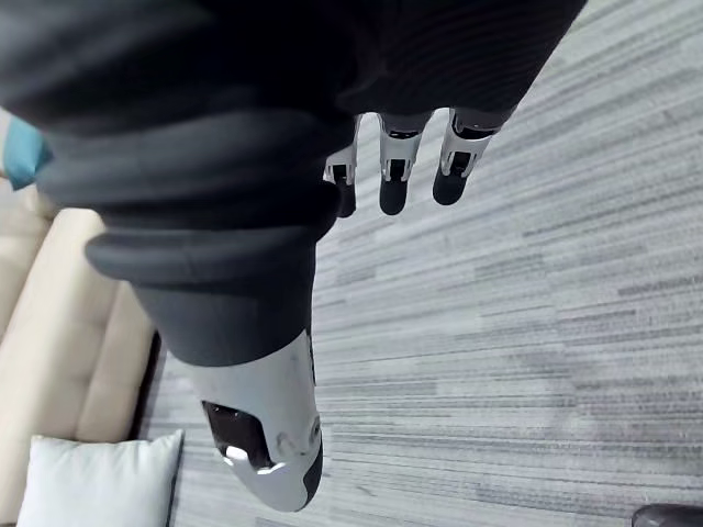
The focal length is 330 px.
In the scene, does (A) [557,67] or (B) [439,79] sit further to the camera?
(A) [557,67]

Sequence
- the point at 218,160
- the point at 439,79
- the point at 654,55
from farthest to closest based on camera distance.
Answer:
the point at 654,55
the point at 439,79
the point at 218,160

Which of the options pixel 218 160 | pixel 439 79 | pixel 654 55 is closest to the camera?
pixel 218 160

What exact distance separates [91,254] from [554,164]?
2.443 ft

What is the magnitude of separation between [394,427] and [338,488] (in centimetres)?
17.4

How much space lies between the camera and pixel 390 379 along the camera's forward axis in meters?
0.68

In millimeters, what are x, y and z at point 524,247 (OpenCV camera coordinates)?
(329, -53, 602)

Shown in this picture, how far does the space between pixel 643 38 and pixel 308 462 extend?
0.90 meters

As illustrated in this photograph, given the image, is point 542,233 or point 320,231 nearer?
point 320,231

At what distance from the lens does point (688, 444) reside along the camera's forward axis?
0.40 meters

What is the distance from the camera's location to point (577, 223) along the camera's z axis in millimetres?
562

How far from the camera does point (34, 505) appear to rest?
0.86m

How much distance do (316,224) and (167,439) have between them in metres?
1.27

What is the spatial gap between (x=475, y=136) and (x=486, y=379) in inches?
21.18

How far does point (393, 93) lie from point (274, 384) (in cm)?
6.5

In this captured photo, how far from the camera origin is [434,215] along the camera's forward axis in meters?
0.75

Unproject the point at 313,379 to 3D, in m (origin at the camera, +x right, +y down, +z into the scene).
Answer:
(-0.007, 0.026, 0.083)

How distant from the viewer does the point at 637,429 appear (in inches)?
17.17

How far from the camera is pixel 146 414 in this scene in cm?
121.5

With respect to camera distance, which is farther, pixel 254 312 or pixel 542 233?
pixel 542 233

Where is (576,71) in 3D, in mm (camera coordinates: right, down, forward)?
(466, -410, 659)

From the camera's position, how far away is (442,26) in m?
0.06

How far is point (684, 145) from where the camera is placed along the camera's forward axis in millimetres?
502
